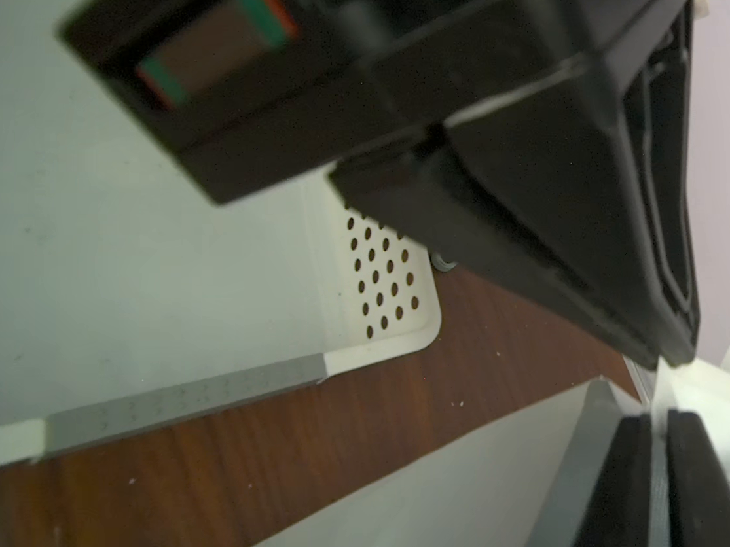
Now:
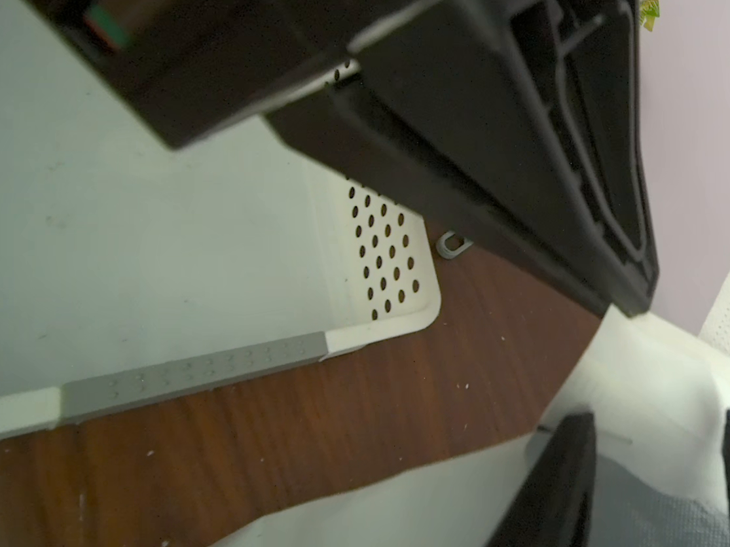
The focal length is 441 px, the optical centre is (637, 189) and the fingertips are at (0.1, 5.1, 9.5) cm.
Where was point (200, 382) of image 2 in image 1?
[193, 410]
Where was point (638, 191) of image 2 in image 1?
[685, 236]
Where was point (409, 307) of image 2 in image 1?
[408, 325]
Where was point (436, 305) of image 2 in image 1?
[436, 324]
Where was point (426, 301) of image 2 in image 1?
[426, 320]
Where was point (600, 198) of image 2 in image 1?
[662, 253]
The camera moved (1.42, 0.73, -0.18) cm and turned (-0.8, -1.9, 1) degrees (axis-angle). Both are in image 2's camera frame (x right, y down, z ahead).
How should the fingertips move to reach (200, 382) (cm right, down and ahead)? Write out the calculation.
Same point in image 1: (193, 410)
Lens distortion: small
With the camera's turn undone = (193, 410) rotated by (0.8, 1.9, -1) degrees = (228, 403)
Parallax in x = 228 - 200 = 28 px
Pixels from centre = 228 - 637 = -409 px
Depth = (focal length · move right - pixels from centre · move ahead) / parallax = (441 · 1.42 - (-409) · (-0.18)) / 28 = (626.22 - 73.62) / 28 = 552.6 / 28 = 19.7 cm
Right of the camera ≈ -19.7 cm
Down from the camera ≈ 8.1 cm
Offset = (right, down, depth) - fingertips = (-19.7, 8.1, 19.7) - (0.1, 5.1, 9.5) = (-19.8, 3.0, 10.2) cm
If I closed now, would that point be between the fingertips? no
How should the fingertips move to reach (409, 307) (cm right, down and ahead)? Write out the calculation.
Same point in image 1: (408, 325)
Lens distortion: small
With the camera's turn undone = (408, 325) rotated by (0.8, 1.9, -1) degrees = (429, 320)
Parallax in x = 429 - 409 = 20 px
Pixels from centre = 429 - 637 = -208 px
Depth = (focal length · move right - pixels from centre · move ahead) / parallax = (441 · 1.42 - (-208) · (-0.18)) / 20 = (626.22 - 37.44) / 20 = 588.78 / 20 = 29.4 cm
Right of the camera ≈ -15.3 cm
Down from the camera ≈ 7.4 cm
Offset = (right, down, depth) - fingertips = (-15.3, 7.4, 29.4) - (0.1, 5.1, 9.5) = (-15.4, 2.3, 19.9) cm
If I closed now, would that point be between the fingertips? no
